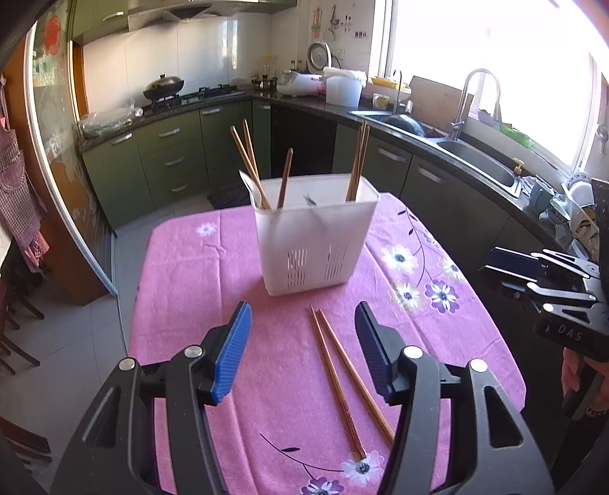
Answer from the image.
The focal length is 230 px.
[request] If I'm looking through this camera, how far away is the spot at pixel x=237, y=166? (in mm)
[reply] Roughly 1758 mm from the viewpoint.
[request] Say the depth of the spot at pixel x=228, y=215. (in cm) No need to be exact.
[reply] Its depth is about 47 cm.
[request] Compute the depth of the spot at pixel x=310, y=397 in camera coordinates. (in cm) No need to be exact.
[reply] About 24 cm from the camera.
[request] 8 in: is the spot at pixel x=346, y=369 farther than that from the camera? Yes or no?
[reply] Yes.
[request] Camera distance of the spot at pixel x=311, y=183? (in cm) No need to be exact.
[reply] It's roughly 28 cm from the lens.
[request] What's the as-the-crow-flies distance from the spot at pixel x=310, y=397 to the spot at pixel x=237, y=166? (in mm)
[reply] Best guess: 1817 mm.
